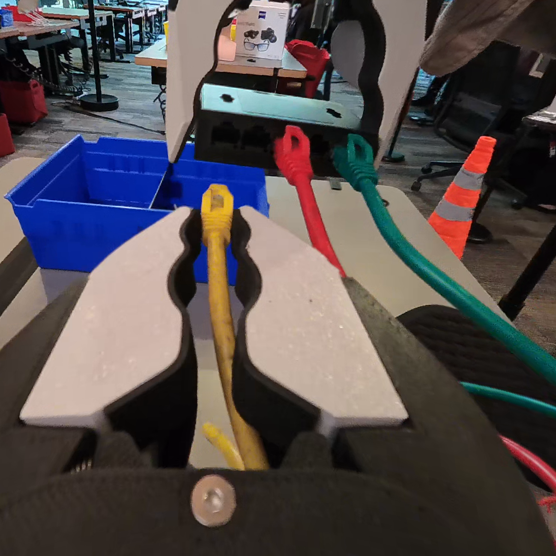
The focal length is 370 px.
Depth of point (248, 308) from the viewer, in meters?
0.098 m.
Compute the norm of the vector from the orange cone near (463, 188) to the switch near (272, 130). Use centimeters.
Roughly 139.8 cm in a straight line.
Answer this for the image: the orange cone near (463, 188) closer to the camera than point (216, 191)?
Nope.
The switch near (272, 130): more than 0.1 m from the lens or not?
Yep.
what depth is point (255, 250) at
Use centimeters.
Estimated at 10.3 cm.
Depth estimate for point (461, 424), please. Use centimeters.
Somewhere near 7.1 cm.
